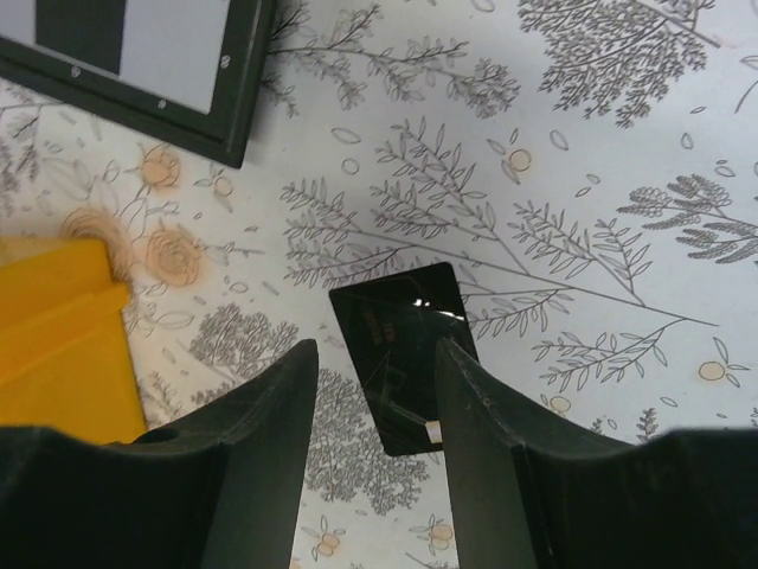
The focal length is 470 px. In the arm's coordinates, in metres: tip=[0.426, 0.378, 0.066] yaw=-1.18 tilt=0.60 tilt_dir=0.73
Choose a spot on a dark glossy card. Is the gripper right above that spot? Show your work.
Dark glossy card: pixel (396, 317)
Spot straight below the gripper: (401, 305)
Gap right in the image ≈ -0.002 m
Gap up in the image ≈ -0.006 m
Image right, in the arm's axes = (cos(yaw), sin(yaw)) = (cos(-1.18), sin(-1.18)) = (0.381, -0.925)
Image up, in the arm's axes = (-sin(yaw), cos(yaw)) = (0.925, 0.381)
Move = gap right × image right + gap up × image up = -0.002 × (0.381, -0.925) + (-0.006) × (0.925, 0.381) = (-0.006, 0.000) m
New position = tip + move = (0.426, 0.378) + (-0.006, 0.000) = (0.420, 0.378) m
Length of the move = √((-0.006)² + 0.000²) = 0.006 m
Lined up (within 0.02 m)? 0.006 < 0.02, so yes
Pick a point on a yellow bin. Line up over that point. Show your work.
Yellow bin: pixel (66, 376)
Spot straight below the gripper: (401, 305)
Gap right in the image ≈ -0.133 m
Gap up in the image ≈ -0.029 m
Image right, in the arm's axes = (cos(yaw), sin(yaw)) = (cos(-1.18), sin(-1.18)) = (0.381, -0.925)
Image up, in the arm's axes = (-sin(yaw), cos(yaw)) = (0.925, 0.381)
Move = gap right × image right + gap up × image up = -0.133 × (0.381, -0.925) + (-0.029) × (0.925, 0.381) = (-0.077, 0.112) m
New position = tip + move = (0.426, 0.378) + (-0.077, 0.112) = (0.349, 0.490) m
Length of the move = √((-0.077)² + 0.112²) = 0.136 m
Lined up before moving (within 0.02 m)? 0.136 ≥ 0.02, so no
